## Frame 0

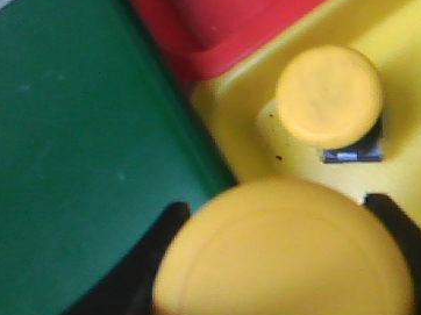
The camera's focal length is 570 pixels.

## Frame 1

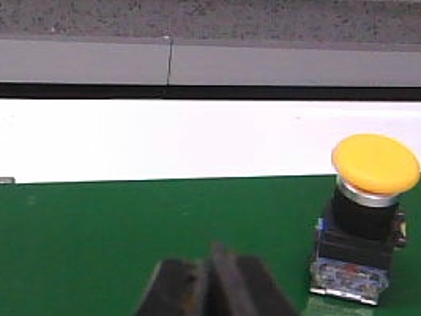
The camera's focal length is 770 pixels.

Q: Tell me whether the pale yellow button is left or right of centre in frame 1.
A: Right
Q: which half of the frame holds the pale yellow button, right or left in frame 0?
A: Right
